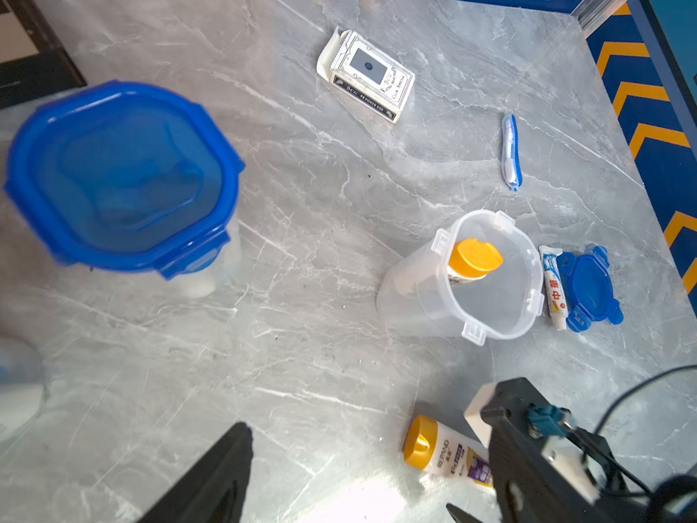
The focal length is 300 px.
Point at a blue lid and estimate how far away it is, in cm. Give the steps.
Pixel: (125, 166)
Edges: (111, 269), (138, 83)
Apparent size = √((138 - 111)² + (269 - 83)²) = 188 px
Actual size ≈ 8.3 cm
Distance = focal length · actual size / apparent size = 300 · 8.3 / 188 = 13.2 cm
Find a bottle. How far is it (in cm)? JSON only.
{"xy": [441, 451], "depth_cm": 28.0}
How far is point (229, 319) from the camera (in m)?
0.266
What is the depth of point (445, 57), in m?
0.428
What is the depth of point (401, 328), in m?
0.298
